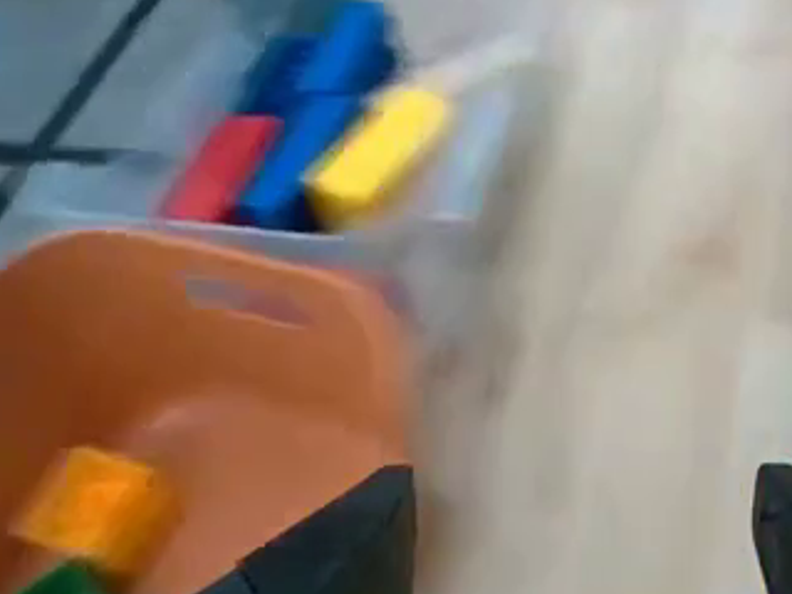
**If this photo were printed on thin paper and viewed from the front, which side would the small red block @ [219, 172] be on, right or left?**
left

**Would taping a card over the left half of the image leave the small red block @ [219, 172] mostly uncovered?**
no

